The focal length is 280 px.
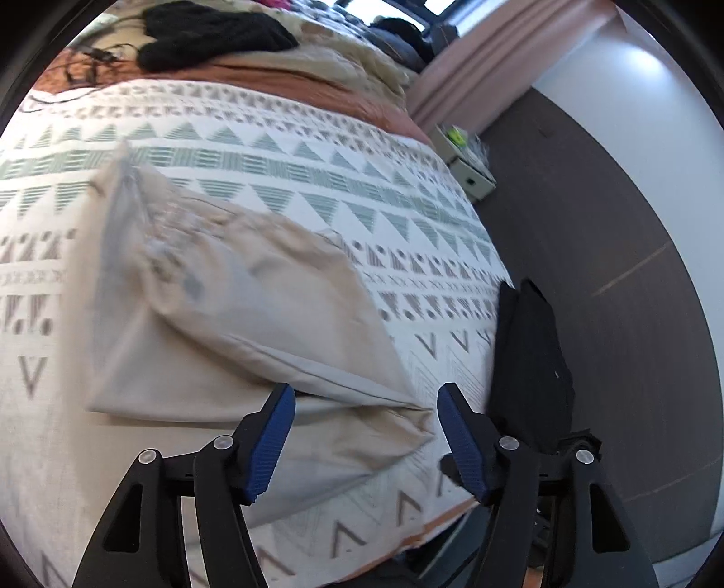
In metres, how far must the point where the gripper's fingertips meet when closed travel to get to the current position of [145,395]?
0.176

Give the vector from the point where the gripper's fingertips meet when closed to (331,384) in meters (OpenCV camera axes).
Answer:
(-0.026, 0.023, 0.096)

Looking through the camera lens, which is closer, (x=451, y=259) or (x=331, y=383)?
(x=331, y=383)

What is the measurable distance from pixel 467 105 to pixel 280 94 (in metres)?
1.316

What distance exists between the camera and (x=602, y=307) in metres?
1.016

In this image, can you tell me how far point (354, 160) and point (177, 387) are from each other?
21.83 inches

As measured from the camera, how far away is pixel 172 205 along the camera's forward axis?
25.7cm

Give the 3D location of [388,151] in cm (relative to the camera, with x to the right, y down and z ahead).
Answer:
(6.7, -43.3, 64.1)

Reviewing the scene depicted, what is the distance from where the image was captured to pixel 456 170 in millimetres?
1324

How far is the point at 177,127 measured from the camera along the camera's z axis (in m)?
0.313

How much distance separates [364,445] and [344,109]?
80.8 centimetres

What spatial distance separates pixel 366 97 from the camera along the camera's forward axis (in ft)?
2.480

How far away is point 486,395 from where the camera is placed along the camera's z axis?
40.9cm

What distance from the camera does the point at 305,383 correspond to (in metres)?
0.216

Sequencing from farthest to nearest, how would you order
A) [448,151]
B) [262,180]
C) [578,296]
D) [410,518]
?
1. [448,151]
2. [578,296]
3. [262,180]
4. [410,518]

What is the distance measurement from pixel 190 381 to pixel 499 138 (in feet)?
6.638

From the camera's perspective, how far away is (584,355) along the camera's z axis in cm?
108.9

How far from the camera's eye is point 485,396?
15.99 inches

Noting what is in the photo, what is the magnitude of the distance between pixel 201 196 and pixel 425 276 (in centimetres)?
37.1

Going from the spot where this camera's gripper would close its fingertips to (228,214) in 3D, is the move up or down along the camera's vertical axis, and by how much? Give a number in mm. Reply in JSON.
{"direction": "up", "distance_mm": 149}

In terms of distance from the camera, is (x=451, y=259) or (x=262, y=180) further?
(x=451, y=259)

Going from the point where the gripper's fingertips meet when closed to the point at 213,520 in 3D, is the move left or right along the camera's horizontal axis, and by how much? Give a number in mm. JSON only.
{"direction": "left", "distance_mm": 34}

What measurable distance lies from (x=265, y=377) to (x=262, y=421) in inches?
5.20

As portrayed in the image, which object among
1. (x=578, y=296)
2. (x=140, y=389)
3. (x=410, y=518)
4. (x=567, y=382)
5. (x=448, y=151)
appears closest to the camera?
(x=140, y=389)

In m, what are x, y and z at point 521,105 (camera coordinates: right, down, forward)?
(1.060, -1.399, 1.230)

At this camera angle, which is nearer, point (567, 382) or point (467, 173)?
point (567, 382)

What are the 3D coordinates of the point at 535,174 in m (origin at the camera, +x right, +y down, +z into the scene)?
(1.027, -0.833, 1.264)
